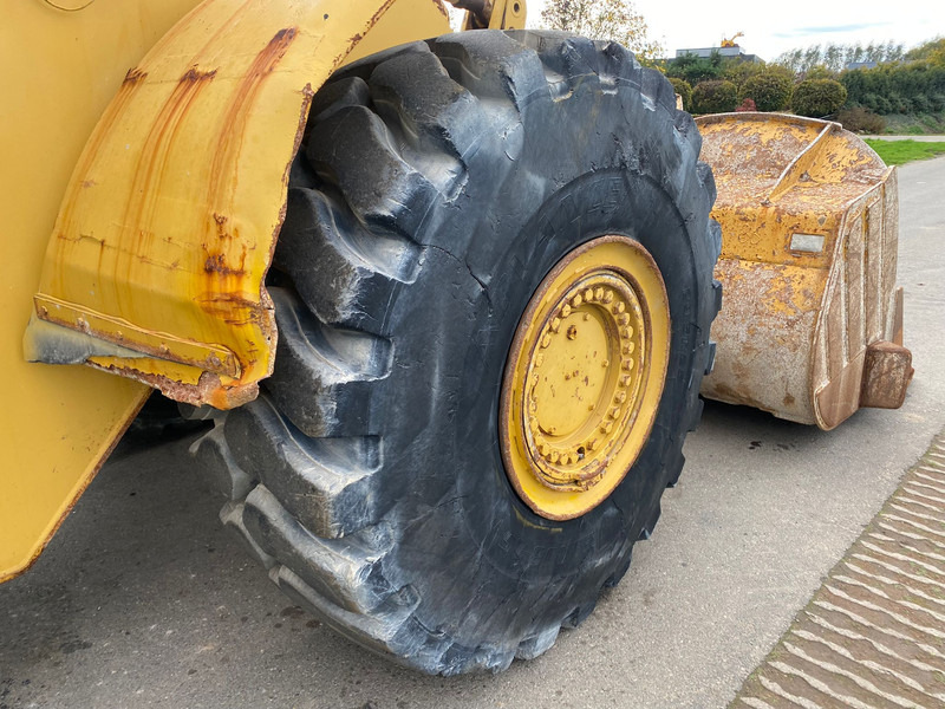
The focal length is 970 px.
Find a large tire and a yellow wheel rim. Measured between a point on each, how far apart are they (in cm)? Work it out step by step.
Large tire: at (442, 330), depth ~ 236.0 cm
Yellow wheel rim: at (585, 377), depth ~ 294.0 cm
Difference across the image ~ 43.3 cm
Depth difference = 294.0 - 236.0 = 58.0 cm
Total distance = sqrt(difference across the image**2 + depth difference**2) = sqrt(43.3**2 + 58.0**2) = 72.4 cm
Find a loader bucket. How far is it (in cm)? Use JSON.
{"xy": [803, 270], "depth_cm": 400.6}
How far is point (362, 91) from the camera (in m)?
2.42
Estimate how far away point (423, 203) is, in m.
2.27
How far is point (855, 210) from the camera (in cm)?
397.1
